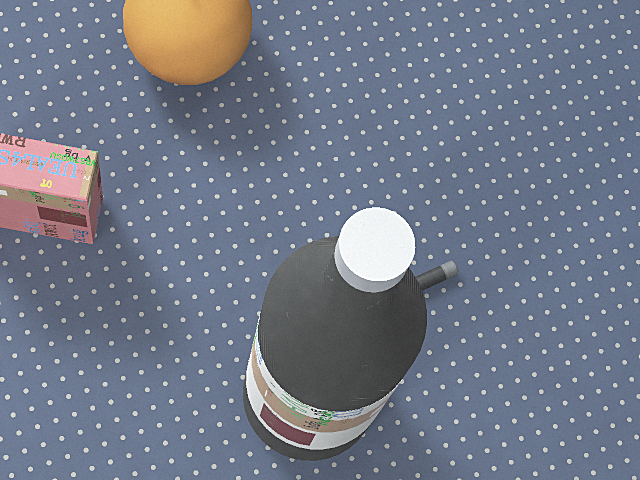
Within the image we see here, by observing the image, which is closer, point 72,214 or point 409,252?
point 409,252

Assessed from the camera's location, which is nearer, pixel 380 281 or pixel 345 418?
pixel 380 281

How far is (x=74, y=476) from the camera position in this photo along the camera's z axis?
35.16 inches

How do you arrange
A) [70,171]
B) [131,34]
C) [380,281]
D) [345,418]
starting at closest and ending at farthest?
[380,281]
[345,418]
[70,171]
[131,34]

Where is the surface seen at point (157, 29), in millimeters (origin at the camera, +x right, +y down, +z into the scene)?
(-91, -118, 907)

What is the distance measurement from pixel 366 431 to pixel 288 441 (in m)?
0.067

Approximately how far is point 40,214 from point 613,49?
36.7cm

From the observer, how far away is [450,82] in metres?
0.982

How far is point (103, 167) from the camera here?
0.946 metres

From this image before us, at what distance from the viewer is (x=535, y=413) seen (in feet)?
3.044

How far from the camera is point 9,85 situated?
0.955 m

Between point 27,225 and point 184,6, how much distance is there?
0.499 feet

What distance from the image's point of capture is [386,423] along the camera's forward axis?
36.14 inches

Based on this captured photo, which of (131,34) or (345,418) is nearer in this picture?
(345,418)

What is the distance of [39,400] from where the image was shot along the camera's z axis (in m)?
0.903

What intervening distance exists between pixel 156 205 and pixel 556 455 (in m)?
0.271

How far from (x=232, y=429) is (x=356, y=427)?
10.8cm

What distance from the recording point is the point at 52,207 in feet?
2.871

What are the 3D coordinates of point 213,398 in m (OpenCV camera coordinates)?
(-0.060, 0.089, 0.913)

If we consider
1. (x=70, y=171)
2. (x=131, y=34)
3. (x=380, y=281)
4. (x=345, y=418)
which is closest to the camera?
(x=380, y=281)

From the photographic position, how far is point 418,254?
94.9 centimetres

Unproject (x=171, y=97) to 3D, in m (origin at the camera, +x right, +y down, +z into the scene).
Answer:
(-0.088, -0.085, 0.962)

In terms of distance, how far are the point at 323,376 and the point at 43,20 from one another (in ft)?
1.166
